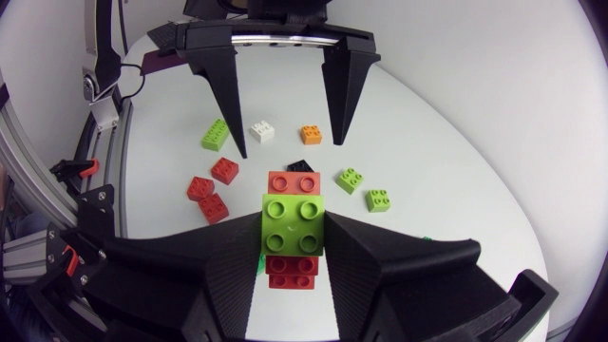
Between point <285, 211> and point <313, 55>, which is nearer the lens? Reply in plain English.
In this photo, of point <313, 55> and point <285, 211>, the one closer to the camera is point <285, 211>.
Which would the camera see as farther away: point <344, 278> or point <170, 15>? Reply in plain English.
Checking point <344, 278> against point <170, 15>, the farther from the camera turns out to be point <170, 15>.
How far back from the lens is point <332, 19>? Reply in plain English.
In camera coordinates, point <332, 19> has a depth of 36.7 inches.
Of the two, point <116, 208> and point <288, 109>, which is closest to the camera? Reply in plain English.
In the depth comparison of point <116, 208> and point <288, 109>, the closer one is point <116, 208>.
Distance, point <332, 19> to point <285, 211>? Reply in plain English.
The estimated distance from point <285, 211> to point <332, 19> is 44.6 inches.
